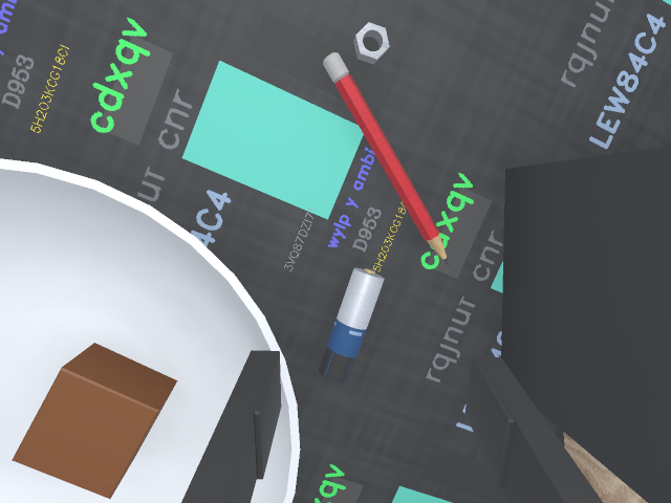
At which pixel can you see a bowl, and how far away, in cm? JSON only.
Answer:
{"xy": [134, 309], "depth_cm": 17.0}

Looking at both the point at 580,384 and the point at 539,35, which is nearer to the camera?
the point at 580,384

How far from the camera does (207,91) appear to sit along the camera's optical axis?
16.6 cm

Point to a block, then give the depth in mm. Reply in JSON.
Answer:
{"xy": [94, 419], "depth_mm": 147}

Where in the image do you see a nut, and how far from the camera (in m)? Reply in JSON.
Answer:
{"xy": [377, 36], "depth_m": 0.167}

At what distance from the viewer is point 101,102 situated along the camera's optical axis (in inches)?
6.37

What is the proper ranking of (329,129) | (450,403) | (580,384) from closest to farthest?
(580,384) → (329,129) → (450,403)

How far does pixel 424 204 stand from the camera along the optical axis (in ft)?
0.601

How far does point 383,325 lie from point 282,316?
0.048 m

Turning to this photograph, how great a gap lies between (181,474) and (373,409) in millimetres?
92

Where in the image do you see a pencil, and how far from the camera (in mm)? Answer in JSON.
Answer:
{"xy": [384, 151], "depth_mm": 171}

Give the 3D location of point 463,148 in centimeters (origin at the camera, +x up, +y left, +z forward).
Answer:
(4.7, -5.9, 18.2)

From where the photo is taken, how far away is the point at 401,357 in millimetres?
192

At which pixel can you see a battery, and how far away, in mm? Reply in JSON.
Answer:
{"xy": [350, 325], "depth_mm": 172}

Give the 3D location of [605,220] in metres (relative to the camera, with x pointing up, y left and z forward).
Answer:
(0.010, -0.087, 0.128)

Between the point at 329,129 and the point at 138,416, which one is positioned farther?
the point at 329,129

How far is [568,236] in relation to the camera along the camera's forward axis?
14.5 centimetres

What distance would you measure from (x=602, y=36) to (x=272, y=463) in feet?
0.773

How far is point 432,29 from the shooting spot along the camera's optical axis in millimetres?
173

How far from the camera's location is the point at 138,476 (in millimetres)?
180

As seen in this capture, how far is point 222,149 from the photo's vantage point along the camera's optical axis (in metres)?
0.170

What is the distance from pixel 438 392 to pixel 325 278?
0.081 m
